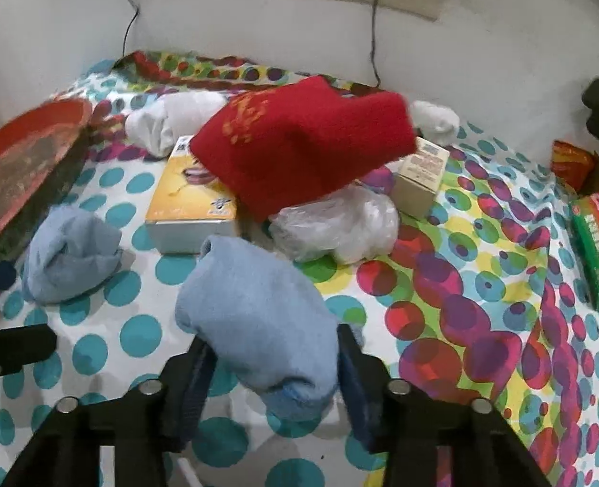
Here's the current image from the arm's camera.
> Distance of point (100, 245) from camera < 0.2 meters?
yes
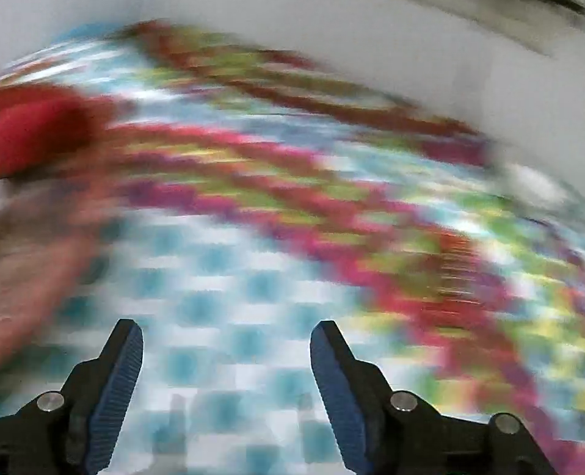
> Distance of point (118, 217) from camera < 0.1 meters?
no
